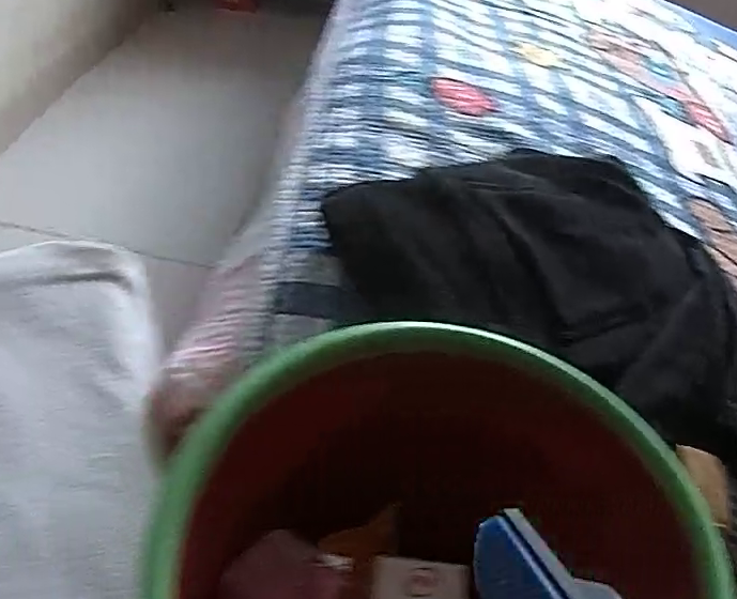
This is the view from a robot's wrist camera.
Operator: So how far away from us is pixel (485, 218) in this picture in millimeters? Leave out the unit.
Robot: 412
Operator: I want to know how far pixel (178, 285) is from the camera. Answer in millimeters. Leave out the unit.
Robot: 1092
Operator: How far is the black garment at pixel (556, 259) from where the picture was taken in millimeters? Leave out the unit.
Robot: 408
